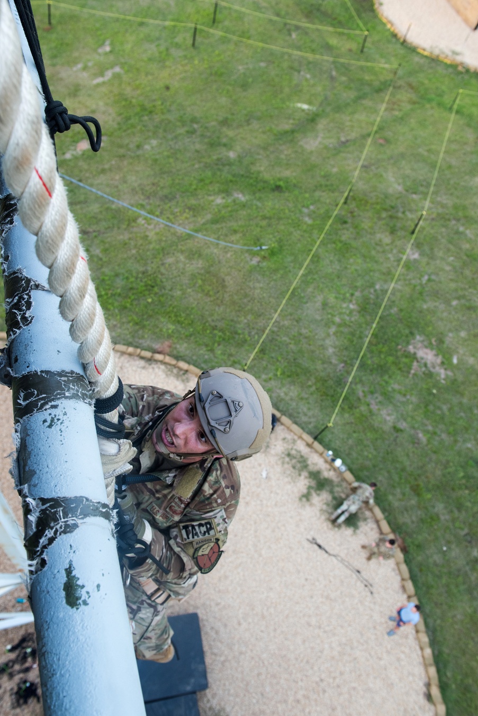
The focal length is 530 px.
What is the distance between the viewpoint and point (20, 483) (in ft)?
3.71

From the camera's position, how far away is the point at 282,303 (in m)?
8.41

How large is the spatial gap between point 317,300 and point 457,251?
3.12 m

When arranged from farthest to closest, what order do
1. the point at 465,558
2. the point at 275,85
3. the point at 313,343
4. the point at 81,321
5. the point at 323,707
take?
the point at 275,85
the point at 313,343
the point at 465,558
the point at 323,707
the point at 81,321

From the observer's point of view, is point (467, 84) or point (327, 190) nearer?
point (327, 190)

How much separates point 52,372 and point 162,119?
1068 cm

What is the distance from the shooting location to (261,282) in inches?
338

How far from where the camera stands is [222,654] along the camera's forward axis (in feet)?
19.2

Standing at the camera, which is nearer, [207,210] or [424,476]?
[424,476]

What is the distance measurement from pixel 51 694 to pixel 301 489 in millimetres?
6290

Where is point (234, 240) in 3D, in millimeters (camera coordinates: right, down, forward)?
(-74, -2017, 9023)

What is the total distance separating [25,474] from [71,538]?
199mm

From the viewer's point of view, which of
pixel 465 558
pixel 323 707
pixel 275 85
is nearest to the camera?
pixel 323 707

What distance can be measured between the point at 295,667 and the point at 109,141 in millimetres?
9202

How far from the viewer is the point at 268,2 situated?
14031mm

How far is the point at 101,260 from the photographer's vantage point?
27.5ft

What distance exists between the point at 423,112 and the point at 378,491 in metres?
9.21

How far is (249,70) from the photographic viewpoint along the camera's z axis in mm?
12086

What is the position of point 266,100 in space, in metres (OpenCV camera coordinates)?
(0.61, -5.67, 11.53)

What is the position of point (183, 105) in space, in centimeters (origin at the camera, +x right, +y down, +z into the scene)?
(-117, -536, 1105)

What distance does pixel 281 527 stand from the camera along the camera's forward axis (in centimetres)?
667

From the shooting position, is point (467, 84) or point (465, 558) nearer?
point (465, 558)

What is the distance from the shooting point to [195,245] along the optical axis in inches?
348
